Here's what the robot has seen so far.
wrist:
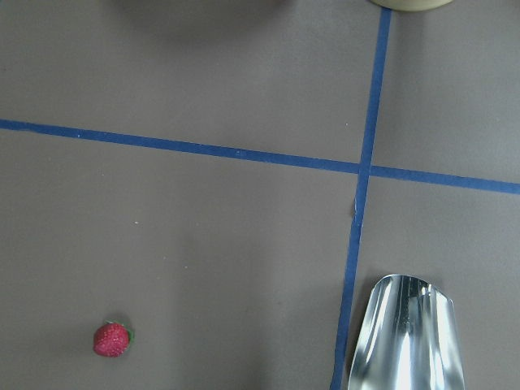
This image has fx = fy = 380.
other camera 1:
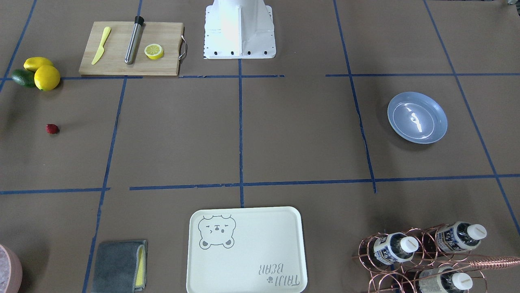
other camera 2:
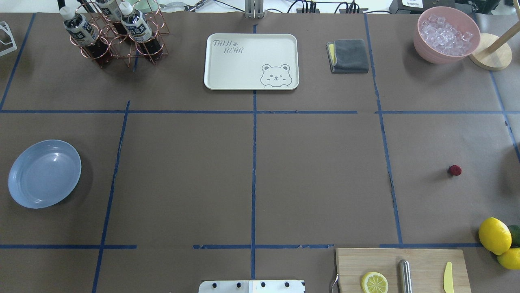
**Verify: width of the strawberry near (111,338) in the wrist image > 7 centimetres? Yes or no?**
No.

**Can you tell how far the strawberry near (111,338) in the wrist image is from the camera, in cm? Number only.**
34.6

